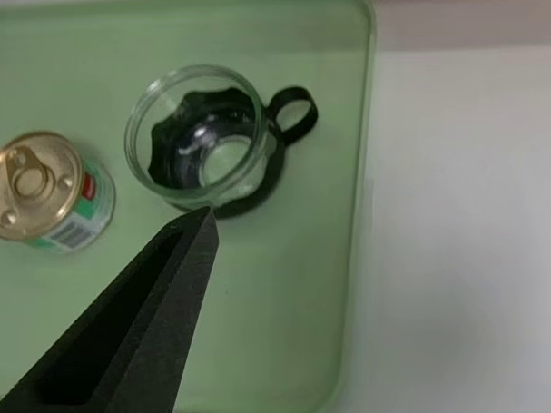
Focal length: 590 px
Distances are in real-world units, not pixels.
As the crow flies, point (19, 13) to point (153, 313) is 42.8 cm.
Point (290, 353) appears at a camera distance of 30.8 cm.
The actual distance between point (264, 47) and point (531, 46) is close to 16.4 cm.
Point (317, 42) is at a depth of 37.6 cm.
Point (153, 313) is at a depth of 9.2 cm.
